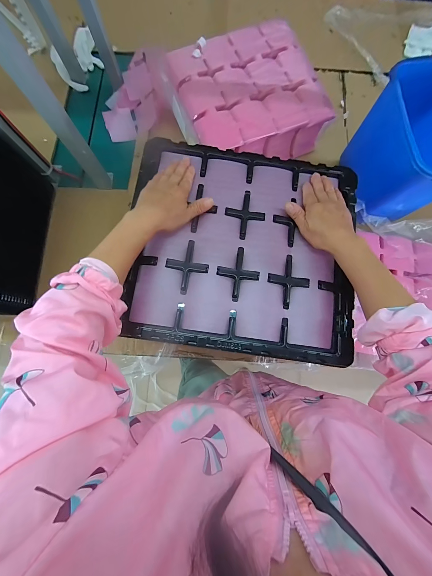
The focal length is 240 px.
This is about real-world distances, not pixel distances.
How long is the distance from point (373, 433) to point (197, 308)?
9.99 inches

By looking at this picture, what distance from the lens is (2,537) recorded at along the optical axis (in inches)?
4.94

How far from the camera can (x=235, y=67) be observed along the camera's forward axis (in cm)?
55.3

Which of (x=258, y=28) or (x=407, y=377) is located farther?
(x=258, y=28)

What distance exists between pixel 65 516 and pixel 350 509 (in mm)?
193

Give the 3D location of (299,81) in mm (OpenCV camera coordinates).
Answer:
(192, -476, 544)

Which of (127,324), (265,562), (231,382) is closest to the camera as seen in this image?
(265,562)

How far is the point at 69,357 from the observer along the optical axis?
220 mm

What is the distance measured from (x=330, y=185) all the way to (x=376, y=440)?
1.193 ft

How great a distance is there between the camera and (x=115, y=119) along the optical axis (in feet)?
2.155

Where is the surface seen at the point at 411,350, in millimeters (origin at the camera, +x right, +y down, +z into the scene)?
(225, 71, 272)

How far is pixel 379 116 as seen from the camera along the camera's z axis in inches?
19.65

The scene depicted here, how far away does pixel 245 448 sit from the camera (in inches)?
9.00

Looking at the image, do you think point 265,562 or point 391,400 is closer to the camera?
point 265,562

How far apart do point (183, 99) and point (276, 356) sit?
596mm

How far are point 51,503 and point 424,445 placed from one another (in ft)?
0.957

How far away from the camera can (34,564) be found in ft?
0.376

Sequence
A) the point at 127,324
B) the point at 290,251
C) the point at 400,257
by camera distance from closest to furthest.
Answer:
the point at 127,324 → the point at 290,251 → the point at 400,257

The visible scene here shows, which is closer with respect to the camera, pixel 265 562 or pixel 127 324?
pixel 265 562

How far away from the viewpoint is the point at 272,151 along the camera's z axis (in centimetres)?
60.4

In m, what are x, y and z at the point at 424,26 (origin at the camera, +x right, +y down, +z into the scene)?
(0.667, -0.837, 0.757)

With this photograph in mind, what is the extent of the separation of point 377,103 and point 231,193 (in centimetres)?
39.7

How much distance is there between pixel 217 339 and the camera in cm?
35.0
